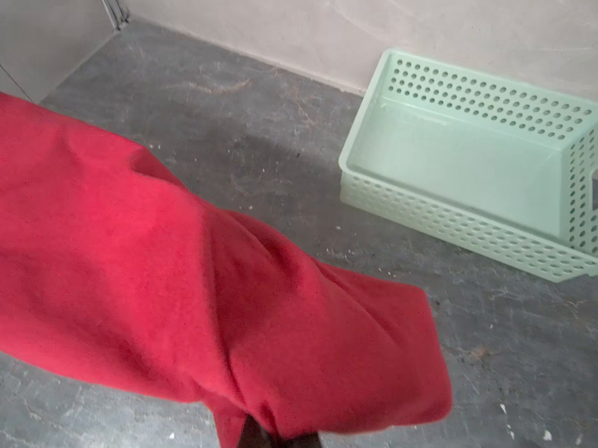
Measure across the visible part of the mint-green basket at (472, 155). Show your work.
Physical span ≈ 24.8 cm
Edges: (474, 251), (520, 82)
Span in pixels = √((520 − 474)² + (251 − 82)²) = 175 px
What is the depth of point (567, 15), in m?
0.353
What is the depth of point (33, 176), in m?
0.179
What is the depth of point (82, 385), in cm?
35.7
